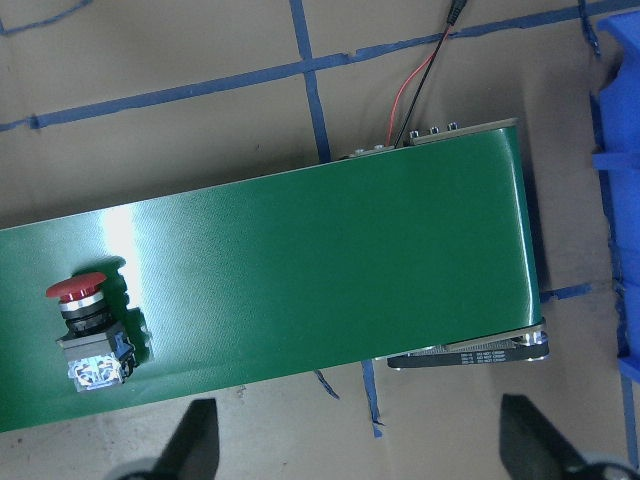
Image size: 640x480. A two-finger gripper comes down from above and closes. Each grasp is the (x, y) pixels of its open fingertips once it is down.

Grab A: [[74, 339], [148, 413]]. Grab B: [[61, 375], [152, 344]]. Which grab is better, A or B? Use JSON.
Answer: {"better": "B", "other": "finger_hits_object"}

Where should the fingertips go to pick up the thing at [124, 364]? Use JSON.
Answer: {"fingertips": [[53, 340], [135, 316]]}

